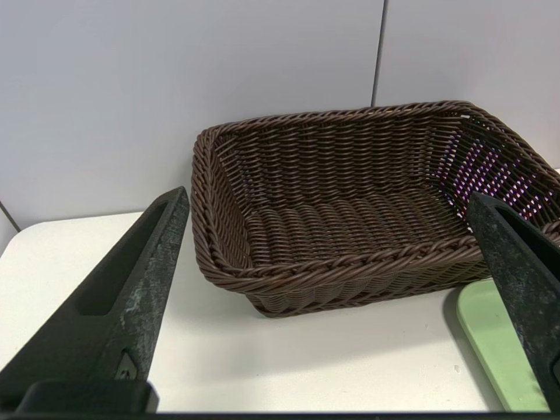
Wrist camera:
camera-to-pixel column 371, row 382 distance:
28.5 cm.
camera-nearest of pixel column 365, row 265 and pixel column 289, row 105:
Pixel column 365, row 265.
pixel column 338, row 354 range from camera:
30.3 cm.
depth of pixel column 476, row 296:
32.9 cm.
estimated 3D distance, pixel column 338, row 354 to pixel column 385, row 257:
10.2 cm.
distance from camera to pixel column 401, row 48:
35.0 cm.
